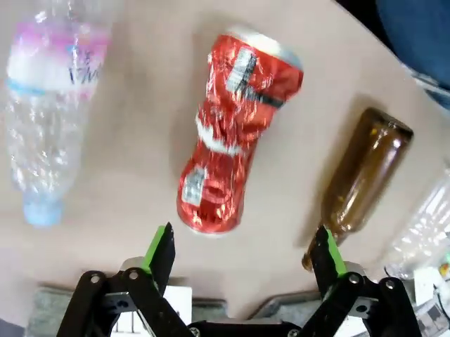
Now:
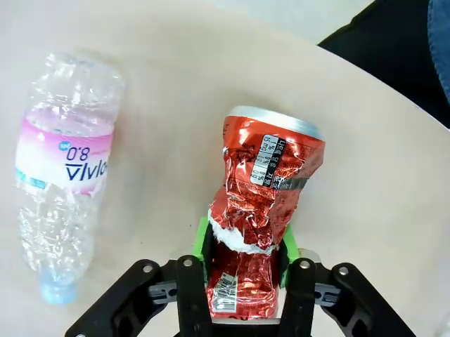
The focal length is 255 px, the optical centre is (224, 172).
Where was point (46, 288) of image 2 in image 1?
[32, 208]
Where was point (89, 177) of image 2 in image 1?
[89, 81]
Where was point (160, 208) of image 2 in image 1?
[146, 113]
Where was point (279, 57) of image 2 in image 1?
out of view
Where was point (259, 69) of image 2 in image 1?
out of view
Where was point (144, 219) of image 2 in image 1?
[129, 125]
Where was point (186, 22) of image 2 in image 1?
out of view
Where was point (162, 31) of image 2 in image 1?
out of view
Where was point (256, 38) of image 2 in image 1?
out of view
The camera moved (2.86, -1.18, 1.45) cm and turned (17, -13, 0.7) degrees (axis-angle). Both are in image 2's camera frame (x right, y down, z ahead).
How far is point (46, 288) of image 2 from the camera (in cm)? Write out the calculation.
Same point in image 1: (32, 208)
Lens distortion: too large to triangulate
Depth by eye: about 14.1 cm
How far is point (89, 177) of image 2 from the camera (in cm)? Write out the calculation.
Same point in image 1: (89, 81)
Lens distortion: too large to triangulate
Depth by eye: about 12.1 cm
